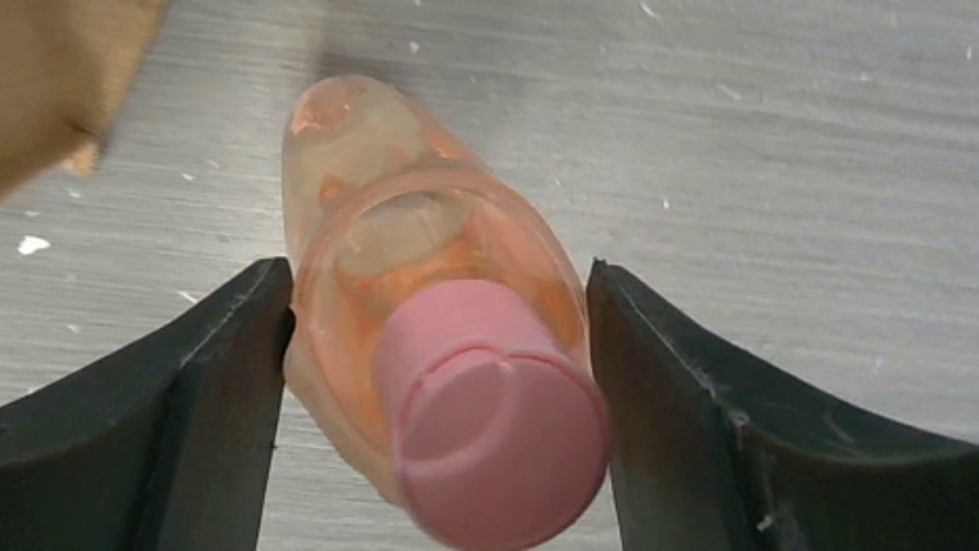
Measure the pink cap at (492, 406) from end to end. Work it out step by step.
Actual span ≈ 3.8 cm
Opposite edges: (461, 280), (528, 547)
Apparent span = sqrt((528 - 461)^2 + (547 - 280)^2) = 275 px
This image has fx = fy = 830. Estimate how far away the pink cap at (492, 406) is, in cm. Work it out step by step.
Depth = focal length * actual span / apparent span = 830 * 3.8 / 275 = 11.5 cm
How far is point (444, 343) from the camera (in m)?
0.11
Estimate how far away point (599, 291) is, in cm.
13.8
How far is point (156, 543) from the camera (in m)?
0.08
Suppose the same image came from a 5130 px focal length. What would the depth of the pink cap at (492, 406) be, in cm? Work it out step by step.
Depth = focal length * actual span / apparent span = 5130 * 3.8 / 275 = 70.9 cm
